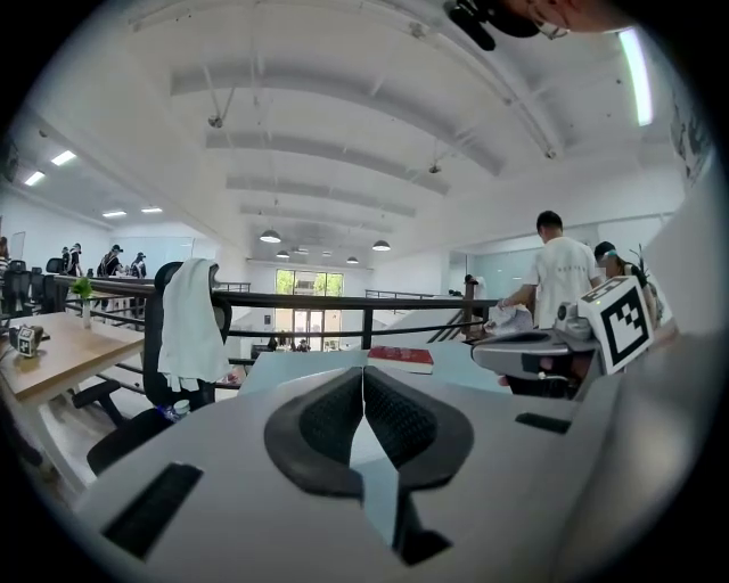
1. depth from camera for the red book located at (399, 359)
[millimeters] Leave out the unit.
679
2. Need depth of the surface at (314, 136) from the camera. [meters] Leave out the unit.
2.546
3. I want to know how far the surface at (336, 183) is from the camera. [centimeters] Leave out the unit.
412.3
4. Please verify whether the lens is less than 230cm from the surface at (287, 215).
nope
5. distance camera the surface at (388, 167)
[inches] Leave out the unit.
134.1
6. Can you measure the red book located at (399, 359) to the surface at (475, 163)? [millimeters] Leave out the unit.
4150
